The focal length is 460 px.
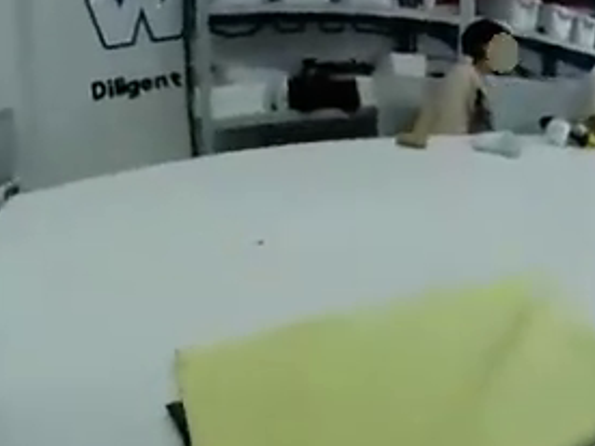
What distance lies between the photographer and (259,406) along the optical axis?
30.0cm

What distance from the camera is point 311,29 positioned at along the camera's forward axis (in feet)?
8.89

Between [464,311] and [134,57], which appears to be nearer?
[464,311]

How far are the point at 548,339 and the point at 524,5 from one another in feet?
9.86

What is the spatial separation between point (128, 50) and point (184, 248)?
2.23 metres

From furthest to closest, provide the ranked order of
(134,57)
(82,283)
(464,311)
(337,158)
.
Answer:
(134,57)
(337,158)
(82,283)
(464,311)

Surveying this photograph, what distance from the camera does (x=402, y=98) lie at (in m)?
2.34

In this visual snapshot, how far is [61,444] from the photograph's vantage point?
26.7 centimetres

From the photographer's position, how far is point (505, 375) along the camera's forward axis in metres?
0.31

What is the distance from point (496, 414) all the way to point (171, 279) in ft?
1.21

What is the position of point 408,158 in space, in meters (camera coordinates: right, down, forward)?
(0.254, -0.155, 1.039)

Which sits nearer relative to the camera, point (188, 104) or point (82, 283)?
point (82, 283)

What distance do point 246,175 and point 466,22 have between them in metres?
2.08

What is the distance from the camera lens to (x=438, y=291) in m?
0.44

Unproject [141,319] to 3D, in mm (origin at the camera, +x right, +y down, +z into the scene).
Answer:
(-154, 90, 423)

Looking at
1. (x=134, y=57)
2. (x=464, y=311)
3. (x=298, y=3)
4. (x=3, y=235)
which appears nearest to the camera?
(x=464, y=311)

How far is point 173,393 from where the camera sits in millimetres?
320

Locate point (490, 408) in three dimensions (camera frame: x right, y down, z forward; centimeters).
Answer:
(13.6, 12.8, 28.3)

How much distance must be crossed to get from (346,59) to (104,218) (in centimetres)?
245.0

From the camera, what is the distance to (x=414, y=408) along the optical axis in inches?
11.41

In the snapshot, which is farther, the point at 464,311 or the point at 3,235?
the point at 3,235

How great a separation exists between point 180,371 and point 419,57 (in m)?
2.48

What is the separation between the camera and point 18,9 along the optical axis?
1849mm
